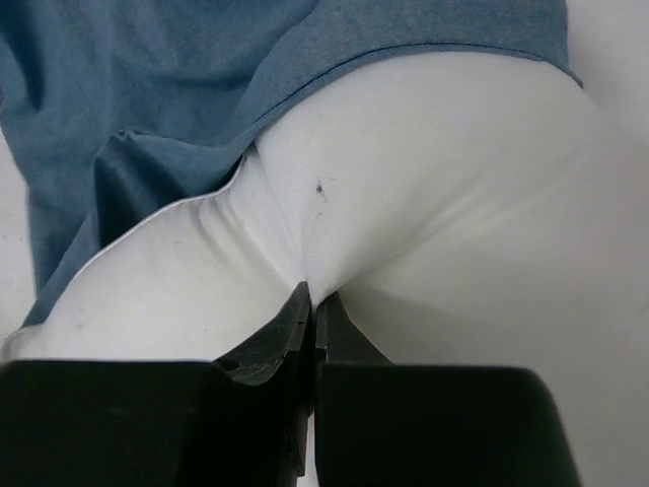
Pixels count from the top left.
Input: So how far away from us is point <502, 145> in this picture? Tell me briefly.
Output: About 182 millimetres.
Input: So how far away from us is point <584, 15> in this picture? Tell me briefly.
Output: About 243 millimetres.
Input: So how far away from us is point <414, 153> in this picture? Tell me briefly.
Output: About 178 millimetres.
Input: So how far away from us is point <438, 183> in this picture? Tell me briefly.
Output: About 179 millimetres.
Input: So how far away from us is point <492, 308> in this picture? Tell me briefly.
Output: About 195 millimetres.
